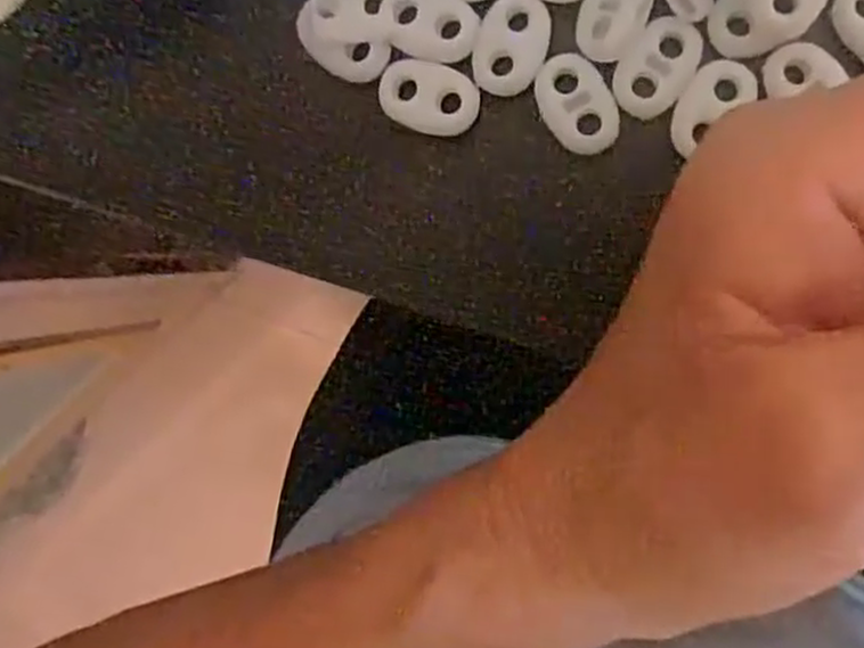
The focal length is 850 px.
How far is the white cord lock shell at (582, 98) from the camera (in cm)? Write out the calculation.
Opposite edges: (551, 57), (600, 153)
Physical size ~ 2.3 cm
Size in pixels = sqrt((600 - 551)**2 + (153 - 57)**2) = 108 px
Depth = focal length * physical size / size in pixels = 850 * 2.3 / 108 = 18.1 cm
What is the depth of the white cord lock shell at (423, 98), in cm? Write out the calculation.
Opposite edges: (377, 96), (480, 96)
Physical size ~ 2.2 cm
Size in pixels = 480 - 377 = 103 px
Depth = focal length * physical size / size in pixels = 850 * 2.2 / 103 = 18.2 cm
